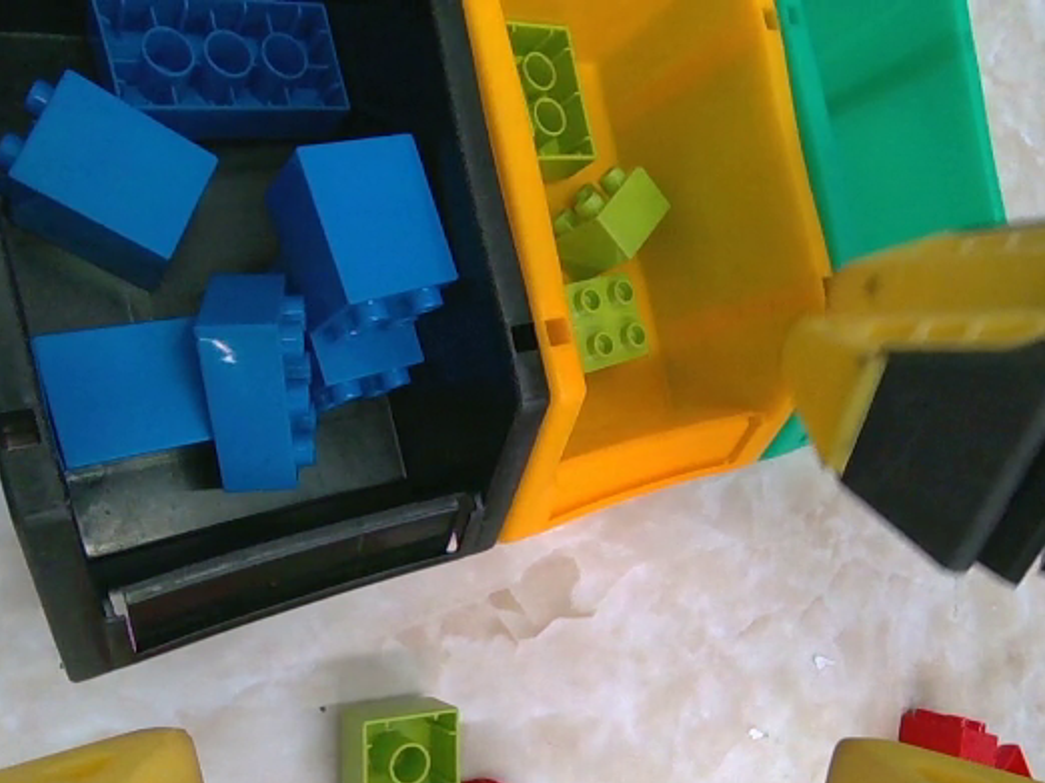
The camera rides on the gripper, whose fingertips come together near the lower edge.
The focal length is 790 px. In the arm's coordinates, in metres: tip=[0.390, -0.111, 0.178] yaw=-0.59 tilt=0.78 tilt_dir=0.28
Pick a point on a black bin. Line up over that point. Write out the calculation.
Black bin: at (407, 485)
Going straight down, the gripper lands at: (214, 654)
Error right in the picture ≈ 0.056 m
Error up in the picture ≈ 0.053 m
Picture right, in the arm's axes = (cos(yaw), sin(yaw)) = (cos(-0.59), sin(-0.59)) = (0.831, -0.556)
Picture up, in the arm's axes = (-sin(yaw), cos(yaw)) = (0.556, 0.831)
Move = error right · picture right + error up · picture up = 0.056 · (0.831, -0.556) + 0.053 · (0.556, 0.831) = (0.076, 0.013) m
New position = tip + move = (0.390, -0.111) + (0.076, 0.013) = (0.466, -0.098) m
Distance to move = √(0.076² + 0.013²) = 0.077 m
Lined up before moving (within 0.02 m)? 0.077 ≥ 0.02, so no
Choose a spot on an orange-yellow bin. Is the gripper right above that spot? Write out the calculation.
Orange-yellow bin: at (687, 95)
Going straight down, the gripper lands at: (214, 654)
Error right in the picture ≈ 0.139 m
Error up in the picture ≈ 0.194 m
Picture right, in the arm's axes = (cos(yaw), sin(yaw)) = (cos(-0.59), sin(-0.59)) = (0.831, -0.556)
Picture up, in the arm's axes = (-sin(yaw), cos(yaw)) = (0.556, 0.831)
Move = error right · picture right + error up · picture up = 0.139 · (0.831, -0.556) + 0.194 · (0.556, 0.831) = (0.223, 0.084) m
New position = tip + move = (0.390, -0.111) + (0.223, 0.084) = (0.613, -0.027) m
Distance to move = √(0.223² + 0.084²) = 0.238 m
Lined up (within 0.02 m)? 0.238 ≥ 0.02, so no
